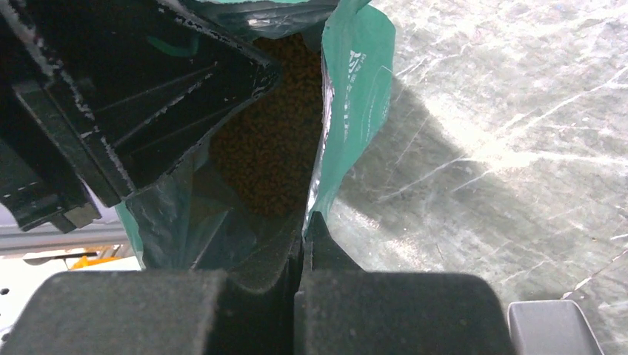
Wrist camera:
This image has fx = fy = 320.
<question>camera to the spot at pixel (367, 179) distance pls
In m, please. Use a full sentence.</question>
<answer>Judging by eye, the spot at pixel (367, 179) is 0.417m from the camera.</answer>
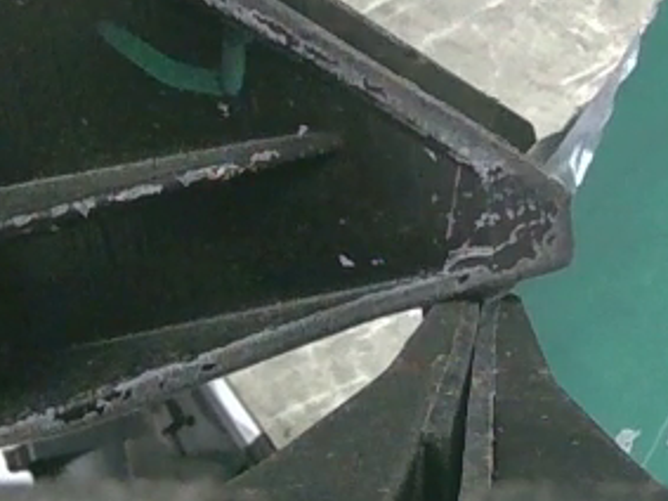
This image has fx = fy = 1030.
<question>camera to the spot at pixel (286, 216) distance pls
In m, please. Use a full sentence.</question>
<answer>Judging by eye, the spot at pixel (286, 216) is 0.131m from the camera.</answer>
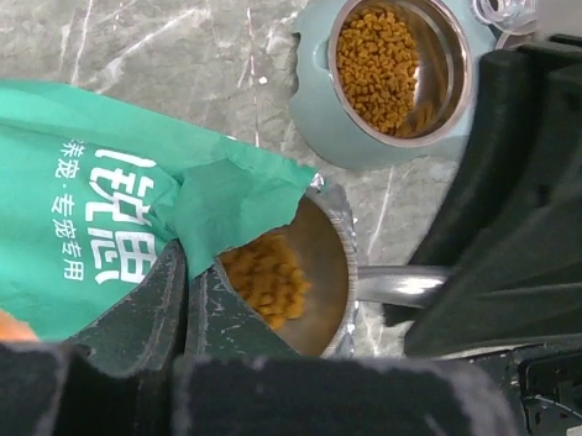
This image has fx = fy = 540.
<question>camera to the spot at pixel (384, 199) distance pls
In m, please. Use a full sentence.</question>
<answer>Judging by eye, the spot at pixel (384, 199) is 0.488m from the camera.</answer>
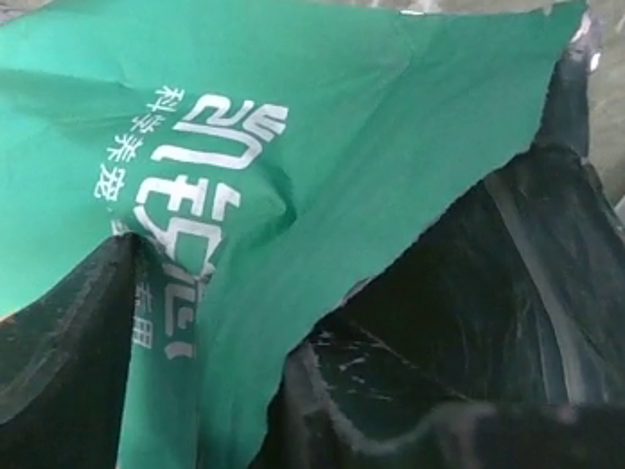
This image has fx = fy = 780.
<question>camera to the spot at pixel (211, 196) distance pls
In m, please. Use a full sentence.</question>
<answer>Judging by eye, the spot at pixel (211, 196) is 0.133m from the camera.</answer>
